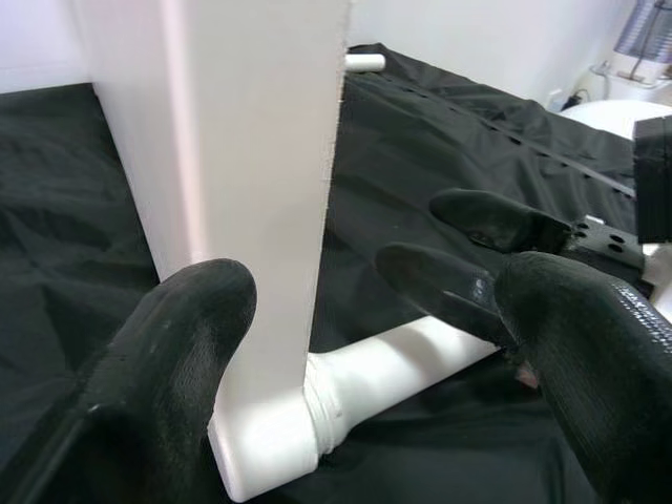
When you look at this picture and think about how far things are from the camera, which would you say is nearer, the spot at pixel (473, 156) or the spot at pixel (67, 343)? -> spot at pixel (67, 343)
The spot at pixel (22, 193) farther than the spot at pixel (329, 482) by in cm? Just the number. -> 13.6
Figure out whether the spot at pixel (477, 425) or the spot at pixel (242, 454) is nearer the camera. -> spot at pixel (242, 454)
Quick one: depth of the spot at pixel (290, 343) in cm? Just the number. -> 15.2
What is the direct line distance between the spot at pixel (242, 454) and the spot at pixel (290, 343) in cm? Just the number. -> 6.2
